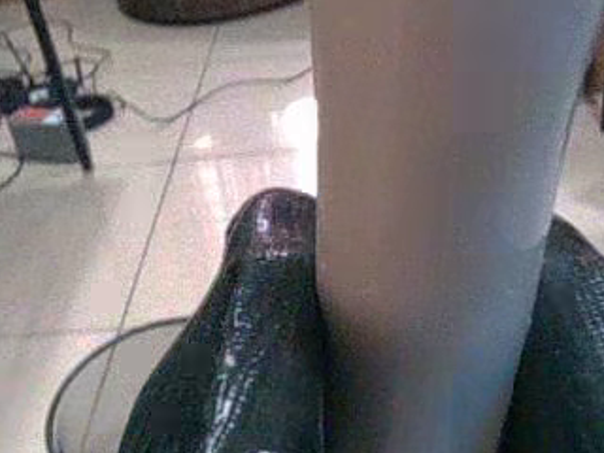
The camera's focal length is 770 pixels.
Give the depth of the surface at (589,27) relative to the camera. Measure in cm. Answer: 6.1 centimeters
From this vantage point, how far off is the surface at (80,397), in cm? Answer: 85.0 centimeters
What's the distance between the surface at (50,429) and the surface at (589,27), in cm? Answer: 81.4 centimeters
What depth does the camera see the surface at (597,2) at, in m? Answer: 0.063 meters
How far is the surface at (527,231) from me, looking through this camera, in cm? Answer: 6.1 centimeters
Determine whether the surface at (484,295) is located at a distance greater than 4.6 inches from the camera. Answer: No
